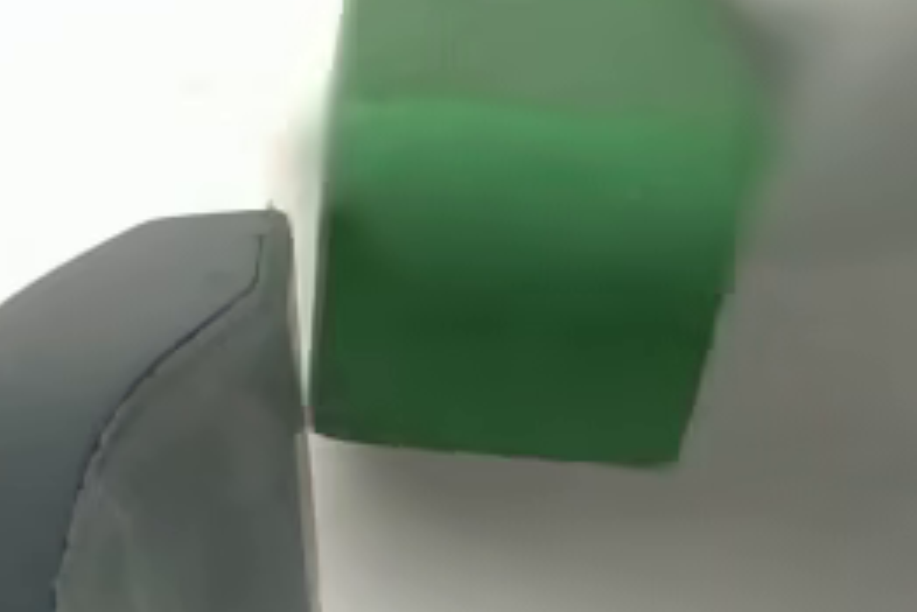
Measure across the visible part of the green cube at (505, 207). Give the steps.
Physical size ≈ 3.8 cm
Edges: (323, 191), (742, 229)
Size in pixels = √((742 - 323)² + (229 - 191)²) = 421 px
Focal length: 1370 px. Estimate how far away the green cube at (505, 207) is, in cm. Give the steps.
Distance from the camera = focal length · physical size / size in pixels = 1370 · 3.8 / 421 = 12.4 cm
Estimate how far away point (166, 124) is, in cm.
17.1
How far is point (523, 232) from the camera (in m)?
0.124
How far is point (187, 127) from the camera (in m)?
0.171
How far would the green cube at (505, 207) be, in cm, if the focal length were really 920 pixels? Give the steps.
Distance from the camera = focal length · physical size / size in pixels = 920 · 3.8 / 421 = 8.3 cm
